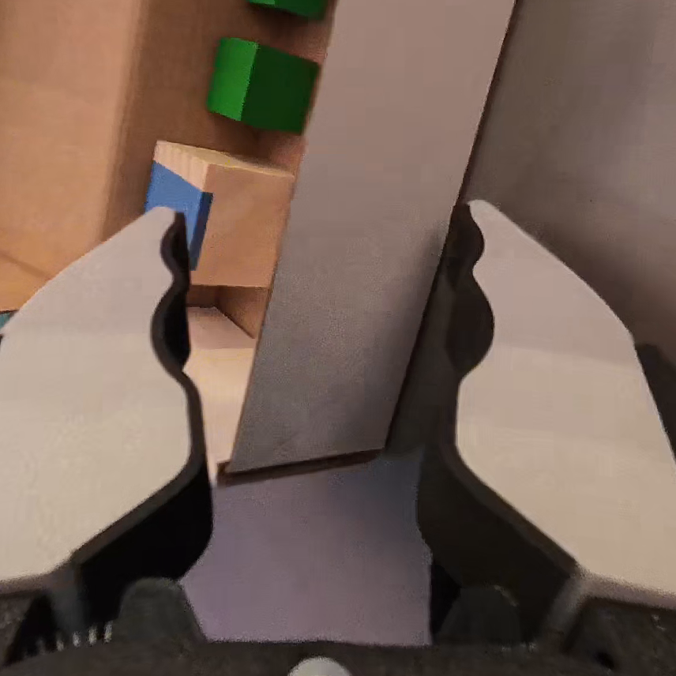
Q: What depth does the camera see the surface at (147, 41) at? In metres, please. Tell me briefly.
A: The camera sees the surface at (147, 41) at a depth of 0.192 metres.
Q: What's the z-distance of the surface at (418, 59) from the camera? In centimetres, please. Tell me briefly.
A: The surface at (418, 59) lies at roughly 13.4 centimetres from the camera.
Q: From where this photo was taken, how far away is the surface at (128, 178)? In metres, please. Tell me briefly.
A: The surface at (128, 178) sits 0.209 metres from the camera.
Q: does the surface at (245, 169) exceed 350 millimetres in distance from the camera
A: Nope
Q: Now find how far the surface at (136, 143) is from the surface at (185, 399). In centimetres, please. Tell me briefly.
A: The surface at (185, 399) and the surface at (136, 143) sit about 15.1 centimetres from each other.
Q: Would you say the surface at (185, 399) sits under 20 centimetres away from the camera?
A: Yep
